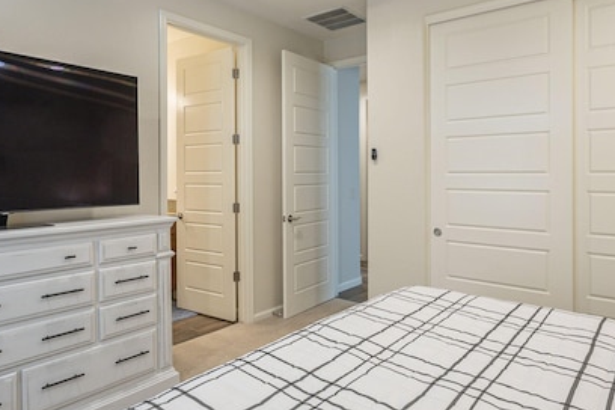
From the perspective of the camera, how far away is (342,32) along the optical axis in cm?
412

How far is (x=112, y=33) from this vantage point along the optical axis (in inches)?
104

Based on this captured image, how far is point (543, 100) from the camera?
2.58 metres

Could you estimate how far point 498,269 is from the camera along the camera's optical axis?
2826 mm

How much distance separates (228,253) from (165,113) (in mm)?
1349

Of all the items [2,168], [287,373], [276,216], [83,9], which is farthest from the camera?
[276,216]

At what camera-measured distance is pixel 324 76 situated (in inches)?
161

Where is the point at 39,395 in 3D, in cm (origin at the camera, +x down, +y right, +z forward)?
(89, -125, 205)

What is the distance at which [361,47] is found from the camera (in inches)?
162

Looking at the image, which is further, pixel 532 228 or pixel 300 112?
pixel 300 112

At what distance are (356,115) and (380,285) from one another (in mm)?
2096

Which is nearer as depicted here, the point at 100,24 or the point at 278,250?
the point at 100,24

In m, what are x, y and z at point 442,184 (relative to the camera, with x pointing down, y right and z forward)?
(-0.15, 0.99, 3.01)

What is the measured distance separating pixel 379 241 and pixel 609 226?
1.51 meters

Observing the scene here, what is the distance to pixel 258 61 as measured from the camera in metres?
3.68

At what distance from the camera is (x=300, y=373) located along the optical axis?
48.5 inches

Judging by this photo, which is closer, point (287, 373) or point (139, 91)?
point (287, 373)

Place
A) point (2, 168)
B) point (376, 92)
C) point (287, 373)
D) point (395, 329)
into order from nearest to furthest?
point (287, 373) < point (395, 329) < point (2, 168) < point (376, 92)

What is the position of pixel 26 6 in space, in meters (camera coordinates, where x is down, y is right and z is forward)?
(-1.10, -1.55, 2.28)

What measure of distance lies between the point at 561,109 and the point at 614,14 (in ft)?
1.95

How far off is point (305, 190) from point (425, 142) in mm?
1295

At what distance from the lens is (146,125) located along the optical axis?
284cm

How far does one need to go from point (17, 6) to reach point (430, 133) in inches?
105
